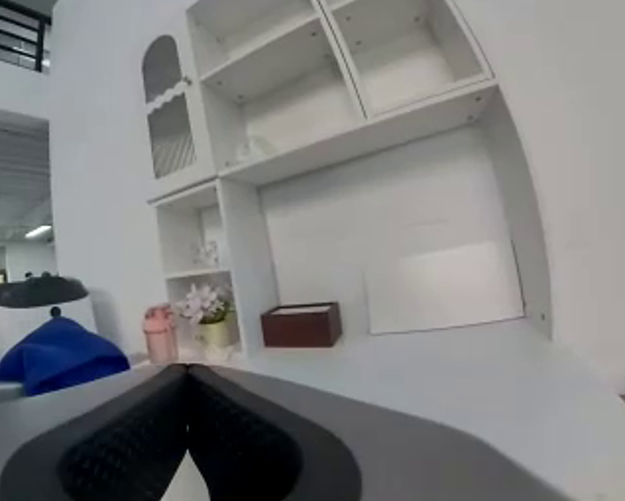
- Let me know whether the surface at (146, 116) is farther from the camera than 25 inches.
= yes
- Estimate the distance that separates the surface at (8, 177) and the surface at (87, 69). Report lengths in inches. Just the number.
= 94.5
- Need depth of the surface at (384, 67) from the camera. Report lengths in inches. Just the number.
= 34.3
